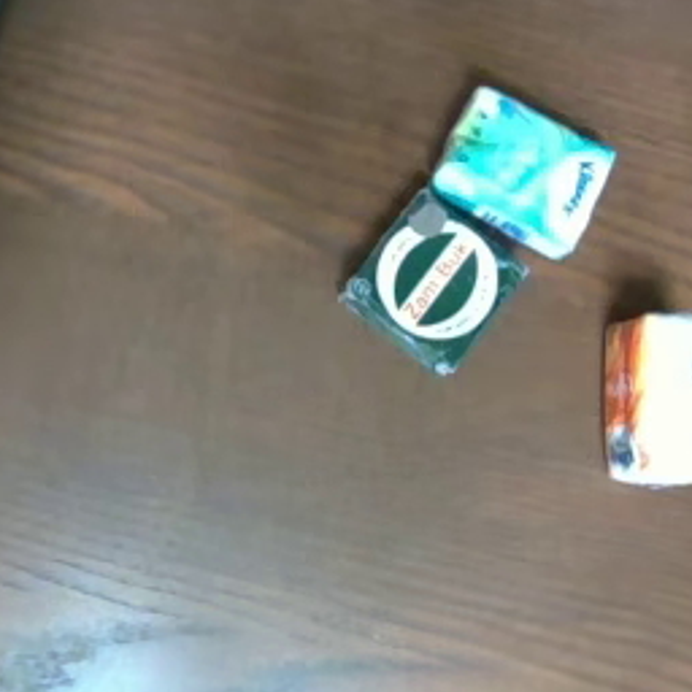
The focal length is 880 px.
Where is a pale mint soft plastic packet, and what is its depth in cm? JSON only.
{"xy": [525, 171], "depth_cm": 40.1}
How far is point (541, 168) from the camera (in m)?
0.40
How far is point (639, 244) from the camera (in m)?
0.44
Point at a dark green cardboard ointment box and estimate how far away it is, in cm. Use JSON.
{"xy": [441, 274], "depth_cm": 40.2}
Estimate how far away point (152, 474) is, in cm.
40.9
